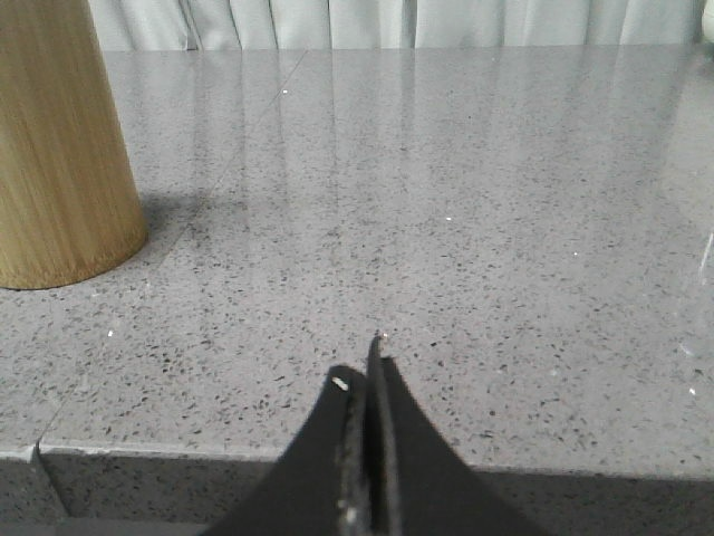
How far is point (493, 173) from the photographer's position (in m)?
0.366

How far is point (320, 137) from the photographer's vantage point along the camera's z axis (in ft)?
1.431

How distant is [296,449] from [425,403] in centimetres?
12.1

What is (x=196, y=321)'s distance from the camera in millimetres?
239

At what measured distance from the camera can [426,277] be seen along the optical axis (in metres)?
0.263

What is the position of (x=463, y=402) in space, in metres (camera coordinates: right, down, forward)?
(0.039, 0.052, 0.194)

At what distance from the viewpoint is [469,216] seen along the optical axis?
0.316 metres

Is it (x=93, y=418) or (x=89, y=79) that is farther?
(x=89, y=79)

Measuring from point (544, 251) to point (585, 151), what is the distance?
0.499ft

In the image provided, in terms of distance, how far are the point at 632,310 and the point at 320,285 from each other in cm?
13.7

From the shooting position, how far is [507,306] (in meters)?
0.241

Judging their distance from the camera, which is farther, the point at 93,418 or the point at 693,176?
the point at 693,176

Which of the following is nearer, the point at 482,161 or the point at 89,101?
the point at 89,101

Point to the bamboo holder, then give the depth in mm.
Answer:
(56, 146), 235 mm

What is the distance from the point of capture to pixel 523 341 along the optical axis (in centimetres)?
22.2

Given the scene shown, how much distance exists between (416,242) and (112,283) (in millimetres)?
153

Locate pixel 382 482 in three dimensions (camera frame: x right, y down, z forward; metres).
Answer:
(0.004, 0.032, 0.077)

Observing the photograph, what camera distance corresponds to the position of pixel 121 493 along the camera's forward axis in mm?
188
